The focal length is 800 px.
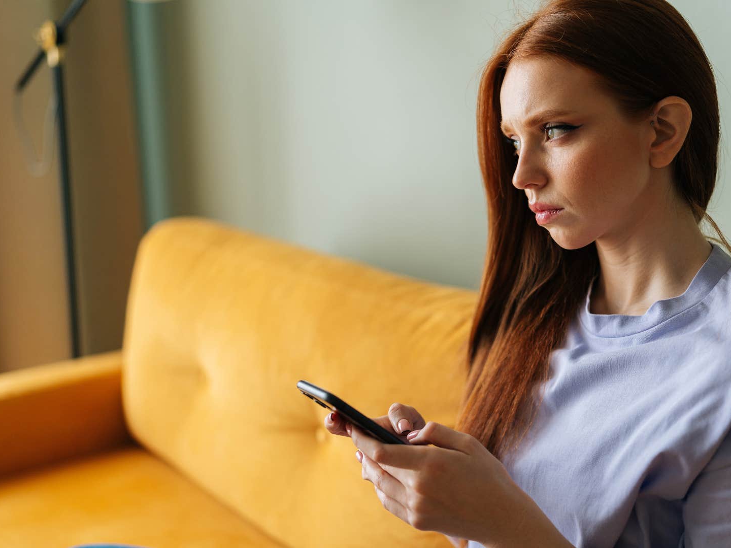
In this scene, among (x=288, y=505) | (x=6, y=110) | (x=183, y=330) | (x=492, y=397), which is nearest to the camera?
(x=492, y=397)

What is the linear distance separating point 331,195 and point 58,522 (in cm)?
91

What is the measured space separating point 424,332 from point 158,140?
5.29 ft

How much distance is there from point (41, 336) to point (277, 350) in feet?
4.19

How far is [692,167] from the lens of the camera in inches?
33.3

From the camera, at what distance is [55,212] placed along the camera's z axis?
2.40 meters

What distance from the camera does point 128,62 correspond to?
8.18 ft

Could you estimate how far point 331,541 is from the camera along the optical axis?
1264 mm

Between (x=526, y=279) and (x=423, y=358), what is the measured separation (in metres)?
0.24

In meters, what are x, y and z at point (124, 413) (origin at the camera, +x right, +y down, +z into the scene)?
(-0.57, 0.33, 1.93)

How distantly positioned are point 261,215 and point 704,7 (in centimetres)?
133

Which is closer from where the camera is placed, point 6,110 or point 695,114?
point 695,114

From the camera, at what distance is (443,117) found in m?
1.55

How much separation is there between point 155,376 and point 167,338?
0.32ft

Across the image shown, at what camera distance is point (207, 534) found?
146 cm

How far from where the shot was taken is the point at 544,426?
2.97 ft

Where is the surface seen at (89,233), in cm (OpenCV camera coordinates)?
(-84, -12, 248)

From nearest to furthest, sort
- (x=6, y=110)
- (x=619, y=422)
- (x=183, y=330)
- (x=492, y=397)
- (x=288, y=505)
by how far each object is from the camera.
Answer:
(x=619, y=422) < (x=492, y=397) < (x=288, y=505) < (x=183, y=330) < (x=6, y=110)

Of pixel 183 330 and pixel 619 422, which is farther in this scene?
pixel 183 330

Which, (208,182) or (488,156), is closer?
(488,156)

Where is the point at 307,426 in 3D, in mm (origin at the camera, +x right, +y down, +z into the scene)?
(-97, 259, 1367)

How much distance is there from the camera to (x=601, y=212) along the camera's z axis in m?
0.82

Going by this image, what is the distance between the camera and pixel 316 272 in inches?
58.6
